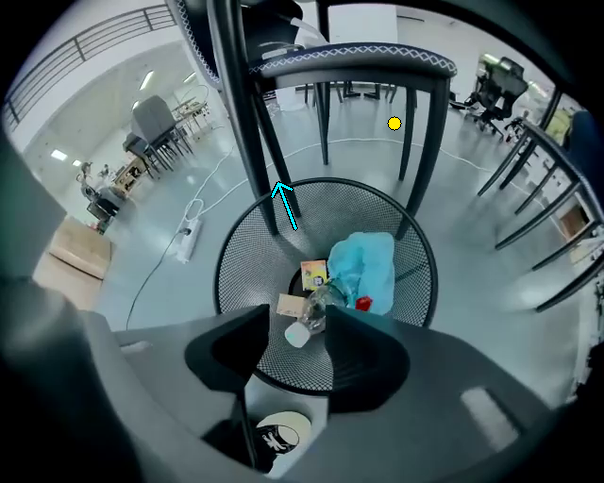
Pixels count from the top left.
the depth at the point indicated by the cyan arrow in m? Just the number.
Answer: 0.647
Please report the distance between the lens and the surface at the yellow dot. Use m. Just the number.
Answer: 0.807
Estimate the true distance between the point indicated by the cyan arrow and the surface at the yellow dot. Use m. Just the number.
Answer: 1.042
